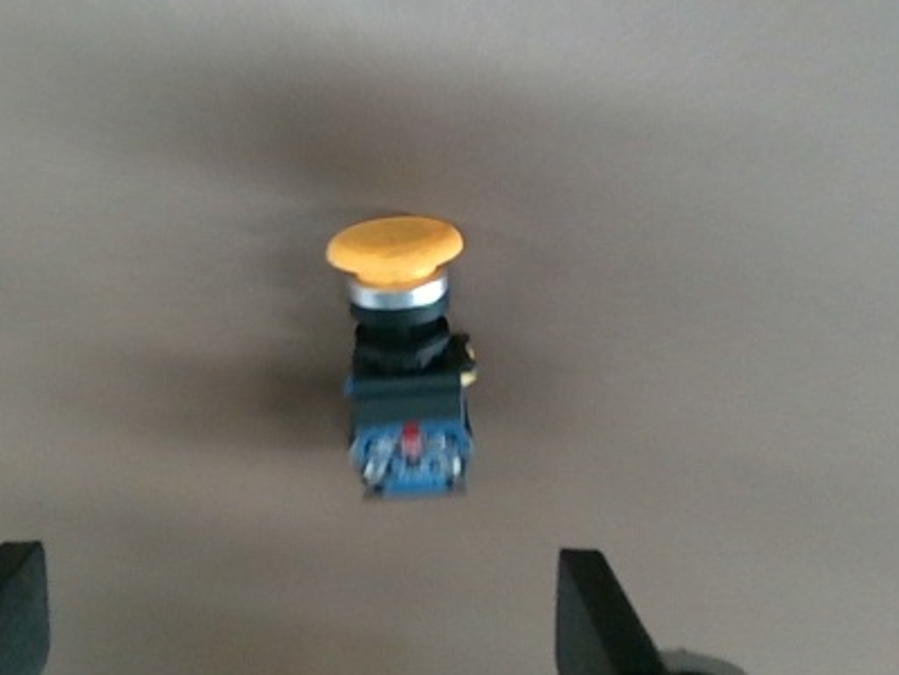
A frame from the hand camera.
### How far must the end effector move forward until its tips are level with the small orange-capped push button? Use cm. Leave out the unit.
7.9

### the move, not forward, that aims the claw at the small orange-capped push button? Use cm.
right 1.9 and up 5.2

